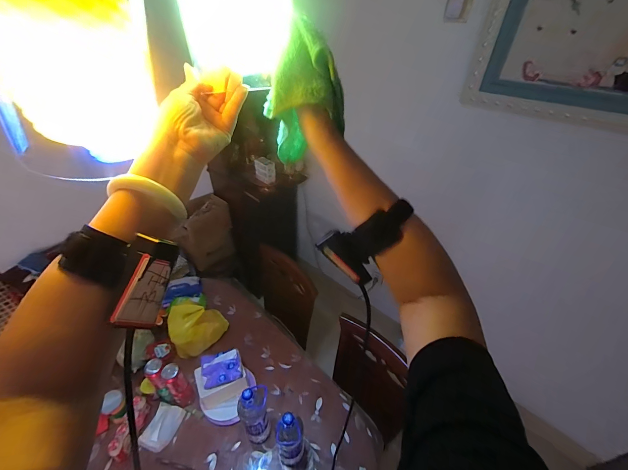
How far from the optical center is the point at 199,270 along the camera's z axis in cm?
187.5

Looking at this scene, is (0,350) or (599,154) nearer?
(0,350)

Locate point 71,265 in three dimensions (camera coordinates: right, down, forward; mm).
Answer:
(-181, 23, 212)

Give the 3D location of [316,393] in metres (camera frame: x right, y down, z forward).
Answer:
(0.011, 0.612, 1.092)

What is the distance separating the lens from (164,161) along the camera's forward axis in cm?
25.7

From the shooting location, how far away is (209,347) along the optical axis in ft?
3.95

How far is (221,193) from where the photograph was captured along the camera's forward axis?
1.91 meters

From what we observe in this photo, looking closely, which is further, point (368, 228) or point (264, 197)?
point (264, 197)

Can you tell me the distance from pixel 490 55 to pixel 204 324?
1.50 metres

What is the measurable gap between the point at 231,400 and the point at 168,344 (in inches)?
14.72

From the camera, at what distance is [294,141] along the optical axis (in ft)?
1.11

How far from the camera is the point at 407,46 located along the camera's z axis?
1126mm

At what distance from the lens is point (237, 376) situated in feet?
3.28

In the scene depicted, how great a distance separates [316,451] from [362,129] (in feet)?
3.72

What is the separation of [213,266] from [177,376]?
3.350 feet

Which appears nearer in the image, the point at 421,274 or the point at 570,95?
the point at 421,274

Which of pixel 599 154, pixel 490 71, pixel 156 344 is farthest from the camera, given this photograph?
pixel 156 344

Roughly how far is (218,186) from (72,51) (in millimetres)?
1708

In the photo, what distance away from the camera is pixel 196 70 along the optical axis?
30.7 cm

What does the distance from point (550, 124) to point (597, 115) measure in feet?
0.43

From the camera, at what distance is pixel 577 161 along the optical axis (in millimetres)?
693

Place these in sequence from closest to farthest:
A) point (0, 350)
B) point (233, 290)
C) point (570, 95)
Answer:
1. point (0, 350)
2. point (570, 95)
3. point (233, 290)

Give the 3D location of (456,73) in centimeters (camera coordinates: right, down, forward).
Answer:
(53.7, -61.2, 107.1)
